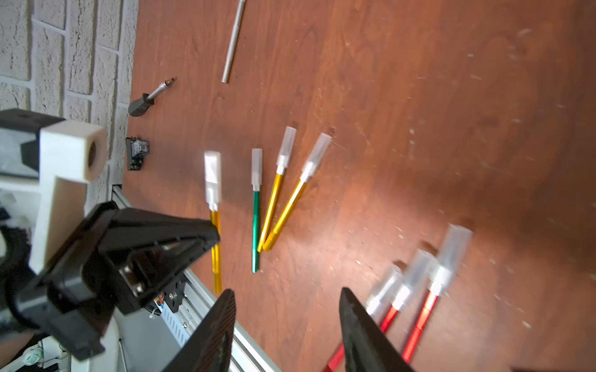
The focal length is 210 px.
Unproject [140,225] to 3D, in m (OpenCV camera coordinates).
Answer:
(-0.121, 0.033, 0.172)

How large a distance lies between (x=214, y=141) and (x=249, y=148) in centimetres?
7.2

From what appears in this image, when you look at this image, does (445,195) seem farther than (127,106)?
No

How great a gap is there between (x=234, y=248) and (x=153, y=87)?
14.11 inches

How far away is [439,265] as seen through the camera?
14.3cm

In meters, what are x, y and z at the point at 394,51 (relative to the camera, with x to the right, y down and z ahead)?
(0.084, -0.097, 0.165)

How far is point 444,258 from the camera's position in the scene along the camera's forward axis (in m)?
0.141

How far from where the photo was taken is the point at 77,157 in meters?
0.125

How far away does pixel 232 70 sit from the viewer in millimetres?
277

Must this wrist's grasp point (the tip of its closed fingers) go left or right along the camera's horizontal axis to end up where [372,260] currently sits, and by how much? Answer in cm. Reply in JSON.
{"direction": "right", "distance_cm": 7.1}

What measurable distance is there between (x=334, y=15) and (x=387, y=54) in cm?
6.5

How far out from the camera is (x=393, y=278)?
16.1 centimetres

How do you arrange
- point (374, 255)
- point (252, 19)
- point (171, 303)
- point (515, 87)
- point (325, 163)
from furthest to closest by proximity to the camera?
1. point (171, 303)
2. point (252, 19)
3. point (325, 163)
4. point (374, 255)
5. point (515, 87)

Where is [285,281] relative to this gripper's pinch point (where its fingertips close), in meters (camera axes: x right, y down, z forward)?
(-0.003, 0.051, 0.136)

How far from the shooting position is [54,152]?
12.2cm

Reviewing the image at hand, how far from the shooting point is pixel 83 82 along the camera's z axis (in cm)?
47.9

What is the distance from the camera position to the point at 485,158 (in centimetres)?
13.5

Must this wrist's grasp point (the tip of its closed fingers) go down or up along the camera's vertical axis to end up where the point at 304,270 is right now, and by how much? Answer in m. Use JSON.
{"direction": "down", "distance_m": 0.034}

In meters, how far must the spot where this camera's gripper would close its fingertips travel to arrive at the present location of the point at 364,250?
0.108

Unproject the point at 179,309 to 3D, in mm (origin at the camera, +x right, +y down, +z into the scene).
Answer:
(-187, 204, 361)

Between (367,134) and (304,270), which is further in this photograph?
(304,270)

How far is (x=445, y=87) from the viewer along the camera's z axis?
5.75 inches

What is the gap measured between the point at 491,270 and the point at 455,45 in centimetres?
14.1

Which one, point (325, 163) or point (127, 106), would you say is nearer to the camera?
point (325, 163)

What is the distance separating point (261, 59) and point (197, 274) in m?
0.308

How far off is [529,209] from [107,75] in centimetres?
73.9

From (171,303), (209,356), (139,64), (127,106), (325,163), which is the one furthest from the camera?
(127,106)
